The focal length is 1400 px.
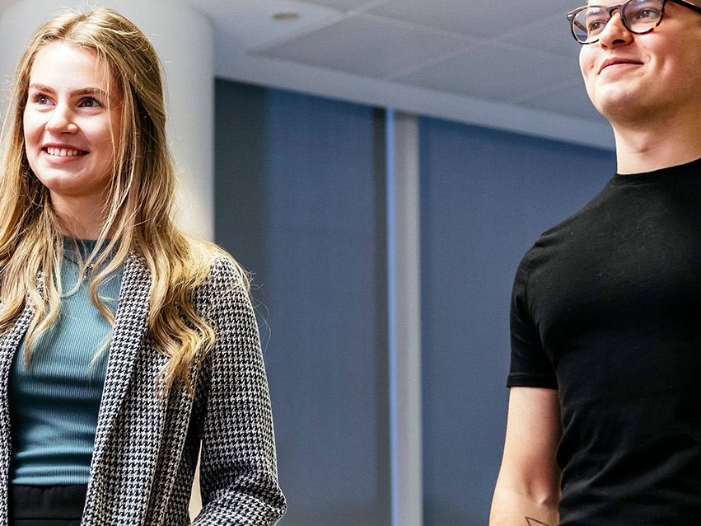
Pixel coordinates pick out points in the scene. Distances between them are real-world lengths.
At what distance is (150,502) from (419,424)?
18.3 feet

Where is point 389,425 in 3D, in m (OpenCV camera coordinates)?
(0.20, 0.84, 7.22)

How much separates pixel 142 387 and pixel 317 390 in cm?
520

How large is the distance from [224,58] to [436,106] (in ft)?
4.22

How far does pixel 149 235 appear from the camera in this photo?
1909mm

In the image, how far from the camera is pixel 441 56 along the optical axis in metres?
6.40

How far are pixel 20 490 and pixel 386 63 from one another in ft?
16.3

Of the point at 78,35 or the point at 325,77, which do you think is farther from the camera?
the point at 325,77

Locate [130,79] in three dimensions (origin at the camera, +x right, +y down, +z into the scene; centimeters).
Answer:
(-30, -25, 191)

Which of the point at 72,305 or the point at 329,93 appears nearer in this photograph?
the point at 72,305

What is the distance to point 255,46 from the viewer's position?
6260 millimetres

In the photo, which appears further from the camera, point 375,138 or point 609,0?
point 375,138

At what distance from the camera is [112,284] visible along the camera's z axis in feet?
6.13

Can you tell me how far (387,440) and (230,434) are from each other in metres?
5.41

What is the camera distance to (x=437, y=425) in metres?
7.34

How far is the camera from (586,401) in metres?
1.75

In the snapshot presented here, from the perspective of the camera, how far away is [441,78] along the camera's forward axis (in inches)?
265

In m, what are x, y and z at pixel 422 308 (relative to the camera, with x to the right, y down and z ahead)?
(0.38, 0.24, 7.39)

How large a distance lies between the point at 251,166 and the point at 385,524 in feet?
6.29

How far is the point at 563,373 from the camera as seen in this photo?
181cm

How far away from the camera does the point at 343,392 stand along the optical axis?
705 cm
